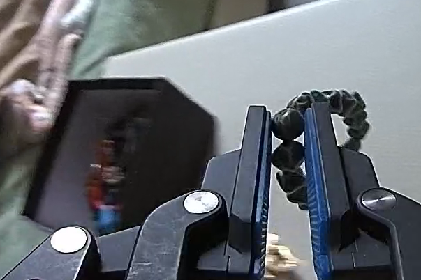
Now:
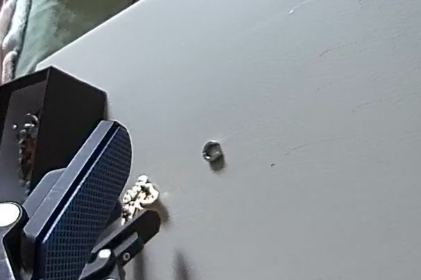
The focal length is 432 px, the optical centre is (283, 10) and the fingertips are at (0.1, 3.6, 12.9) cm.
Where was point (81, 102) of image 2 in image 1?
[188, 125]
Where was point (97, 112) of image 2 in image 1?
[202, 141]
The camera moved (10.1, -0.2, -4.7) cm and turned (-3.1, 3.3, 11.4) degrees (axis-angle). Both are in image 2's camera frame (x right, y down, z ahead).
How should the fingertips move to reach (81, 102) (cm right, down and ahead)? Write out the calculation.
In image 1: (188, 125)
Lens distortion: too large to triangulate
Depth ≈ 31.3 cm
Right of the camera ≈ -16.2 cm
Down from the camera ≈ 7.4 cm
Offset = (right, down, depth) - fingertips = (-16.2, 7.4, 31.3) - (0.1, 3.6, 12.9) = (-16.3, 3.8, 18.4) cm
Would closing now pinch that exact spot? no
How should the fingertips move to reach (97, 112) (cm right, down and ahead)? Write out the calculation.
In image 1: (202, 141)
Lens distortion: too large to triangulate
Depth ≈ 32.5 cm
Right of the camera ≈ -15.3 cm
Down from the camera ≈ 8.4 cm
Offset = (right, down, depth) - fingertips = (-15.3, 8.4, 32.5) - (0.1, 3.6, 12.9) = (-15.4, 4.8, 19.6) cm
Would closing now pinch that exact spot? no
